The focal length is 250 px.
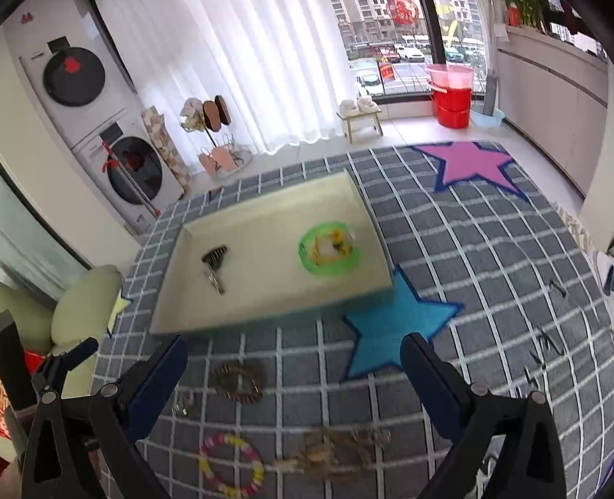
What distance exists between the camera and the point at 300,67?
1390 millimetres

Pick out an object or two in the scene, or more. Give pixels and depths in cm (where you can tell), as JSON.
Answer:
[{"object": "green ring", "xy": [328, 251]}, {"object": "checked cloth", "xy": [484, 251], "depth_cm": 24.0}, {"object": "brown beaded bracelet", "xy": [238, 380]}, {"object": "cream tray", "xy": [275, 307]}, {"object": "silver clip", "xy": [216, 282], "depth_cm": 31.6}, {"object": "pink-and-yellow bead bracelet", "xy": [231, 464]}]

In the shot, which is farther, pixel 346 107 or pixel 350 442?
pixel 346 107

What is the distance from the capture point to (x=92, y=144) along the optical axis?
0.97 m

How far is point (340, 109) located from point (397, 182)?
57.10 inches

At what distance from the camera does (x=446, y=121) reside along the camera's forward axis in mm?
1464

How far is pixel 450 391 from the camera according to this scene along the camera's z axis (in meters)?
0.06

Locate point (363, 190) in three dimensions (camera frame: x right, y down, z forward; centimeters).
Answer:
(8.5, -8.8, 36.5)

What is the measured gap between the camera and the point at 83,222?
2.425 feet

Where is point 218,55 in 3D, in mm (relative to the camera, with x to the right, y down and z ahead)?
(-583, -1361, 1285)

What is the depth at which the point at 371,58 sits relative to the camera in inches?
56.28

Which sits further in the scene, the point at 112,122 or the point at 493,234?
the point at 112,122

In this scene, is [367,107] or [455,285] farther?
[367,107]

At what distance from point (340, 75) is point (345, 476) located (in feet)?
6.26

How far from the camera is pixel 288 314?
0.756 feet

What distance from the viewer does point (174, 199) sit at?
1704 millimetres

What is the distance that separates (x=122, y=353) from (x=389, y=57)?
2.16 meters

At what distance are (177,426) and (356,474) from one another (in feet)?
0.64
